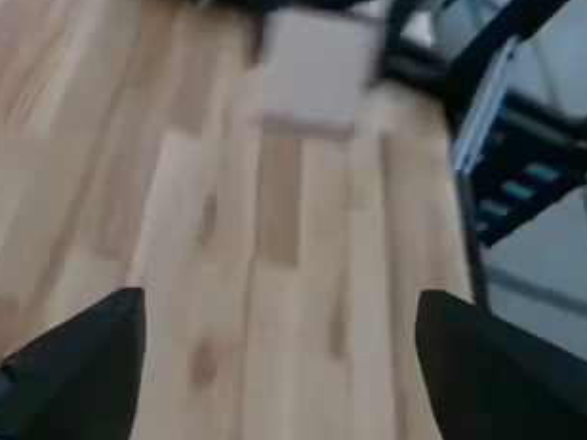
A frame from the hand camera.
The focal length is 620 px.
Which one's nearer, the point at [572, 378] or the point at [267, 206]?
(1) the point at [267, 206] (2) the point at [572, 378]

2

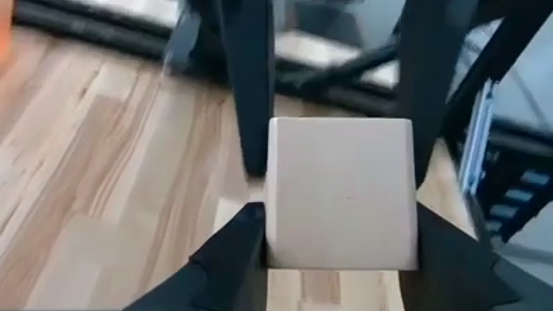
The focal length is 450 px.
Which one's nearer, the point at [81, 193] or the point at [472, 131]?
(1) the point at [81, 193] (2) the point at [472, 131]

1

